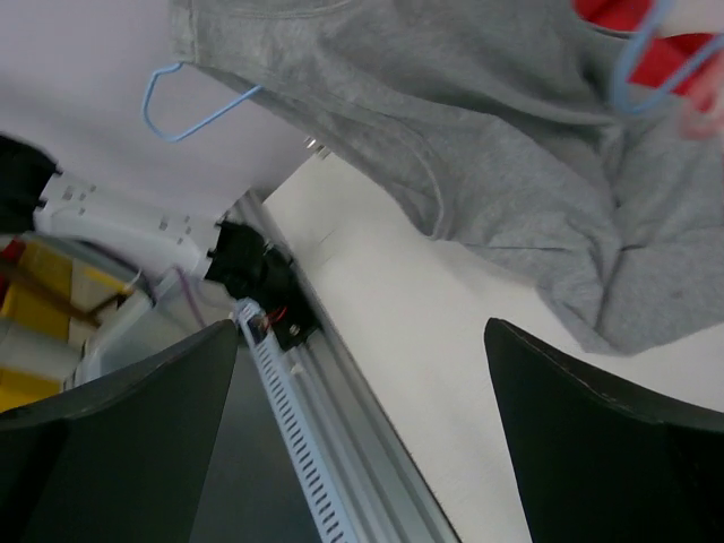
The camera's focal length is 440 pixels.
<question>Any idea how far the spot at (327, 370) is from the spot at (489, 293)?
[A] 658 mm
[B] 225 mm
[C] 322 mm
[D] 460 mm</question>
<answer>[B]</answer>
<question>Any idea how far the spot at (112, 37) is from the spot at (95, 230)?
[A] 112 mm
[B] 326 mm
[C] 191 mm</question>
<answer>[B]</answer>
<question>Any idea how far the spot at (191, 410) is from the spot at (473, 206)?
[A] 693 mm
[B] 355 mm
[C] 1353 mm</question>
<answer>[B]</answer>
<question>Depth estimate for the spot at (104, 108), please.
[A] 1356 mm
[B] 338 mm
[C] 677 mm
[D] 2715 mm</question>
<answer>[C]</answer>
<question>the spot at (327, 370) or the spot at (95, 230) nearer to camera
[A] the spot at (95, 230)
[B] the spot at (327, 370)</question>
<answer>[A]</answer>
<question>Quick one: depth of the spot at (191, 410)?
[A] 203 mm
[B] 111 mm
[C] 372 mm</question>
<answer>[B]</answer>
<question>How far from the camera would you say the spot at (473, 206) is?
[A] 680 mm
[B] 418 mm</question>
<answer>[B]</answer>
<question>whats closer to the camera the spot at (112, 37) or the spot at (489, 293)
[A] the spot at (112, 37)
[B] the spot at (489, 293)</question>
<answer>[B]</answer>
